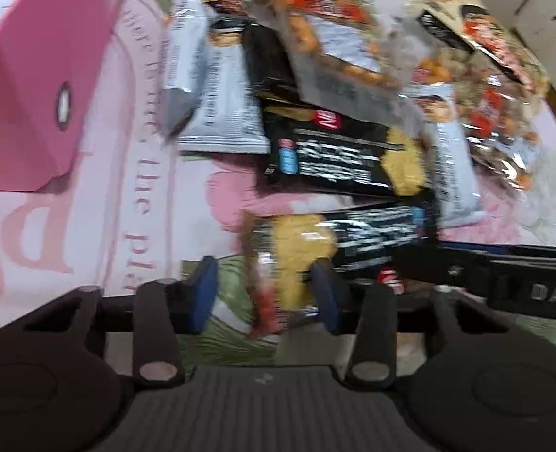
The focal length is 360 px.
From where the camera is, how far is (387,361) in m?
0.067

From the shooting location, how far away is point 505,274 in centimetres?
12.4

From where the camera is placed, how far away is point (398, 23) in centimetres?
31.4

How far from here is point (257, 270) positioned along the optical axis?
164 millimetres

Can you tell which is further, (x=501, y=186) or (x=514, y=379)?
(x=501, y=186)

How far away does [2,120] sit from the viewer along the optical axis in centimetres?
10.9

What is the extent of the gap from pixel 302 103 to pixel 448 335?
166 mm

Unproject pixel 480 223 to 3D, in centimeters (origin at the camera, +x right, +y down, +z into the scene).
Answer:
(15.0, 0.2, 23.9)

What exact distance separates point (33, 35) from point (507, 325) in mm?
182

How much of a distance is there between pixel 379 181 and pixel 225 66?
0.113m

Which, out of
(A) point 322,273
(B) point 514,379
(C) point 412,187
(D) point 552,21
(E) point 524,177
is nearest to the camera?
(B) point 514,379

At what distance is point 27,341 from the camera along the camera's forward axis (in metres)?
0.062

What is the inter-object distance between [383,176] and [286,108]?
71 millimetres

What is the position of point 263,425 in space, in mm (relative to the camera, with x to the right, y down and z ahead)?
(-2, 32, 51)

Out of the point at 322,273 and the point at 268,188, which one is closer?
the point at 322,273

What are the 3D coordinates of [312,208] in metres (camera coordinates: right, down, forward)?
(0.020, -0.010, 0.205)

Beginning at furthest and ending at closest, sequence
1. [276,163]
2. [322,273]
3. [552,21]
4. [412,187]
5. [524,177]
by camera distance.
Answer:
[552,21]
[524,177]
[412,187]
[276,163]
[322,273]

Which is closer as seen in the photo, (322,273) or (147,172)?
(322,273)

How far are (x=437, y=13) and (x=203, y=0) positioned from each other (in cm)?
22.7

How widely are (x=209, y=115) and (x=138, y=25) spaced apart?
0.129 m

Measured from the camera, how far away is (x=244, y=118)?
0.187 m

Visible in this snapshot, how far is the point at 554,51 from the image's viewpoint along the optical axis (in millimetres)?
1125

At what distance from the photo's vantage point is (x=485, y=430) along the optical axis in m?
0.045
